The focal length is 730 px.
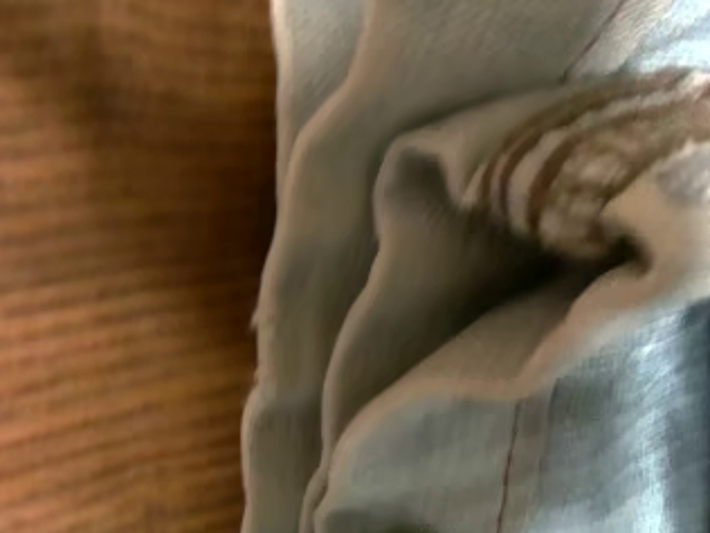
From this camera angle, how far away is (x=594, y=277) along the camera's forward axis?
78 millimetres

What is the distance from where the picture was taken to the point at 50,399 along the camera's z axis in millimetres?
74

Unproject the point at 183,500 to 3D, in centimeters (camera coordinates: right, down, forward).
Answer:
(-1.9, 2.7, 8.4)

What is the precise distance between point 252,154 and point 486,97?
2.5 cm

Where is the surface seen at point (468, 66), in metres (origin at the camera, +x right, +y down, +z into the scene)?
(0.012, -0.020, 0.074)

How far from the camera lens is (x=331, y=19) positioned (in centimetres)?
7.6

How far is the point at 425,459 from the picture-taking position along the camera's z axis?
0.082 m

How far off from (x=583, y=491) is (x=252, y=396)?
0.147ft

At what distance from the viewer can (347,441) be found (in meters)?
0.080

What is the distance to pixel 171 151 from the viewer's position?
75mm

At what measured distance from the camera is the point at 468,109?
76 mm

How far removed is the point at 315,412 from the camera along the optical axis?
0.279 ft

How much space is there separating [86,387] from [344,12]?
0.151 ft

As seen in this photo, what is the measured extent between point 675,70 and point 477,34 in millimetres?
22

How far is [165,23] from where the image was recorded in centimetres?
7.2

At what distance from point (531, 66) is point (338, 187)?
0.023m

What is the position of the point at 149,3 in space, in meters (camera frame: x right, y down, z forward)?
(-0.019, -0.024, 0.071)

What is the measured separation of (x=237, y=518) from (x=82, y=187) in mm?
43
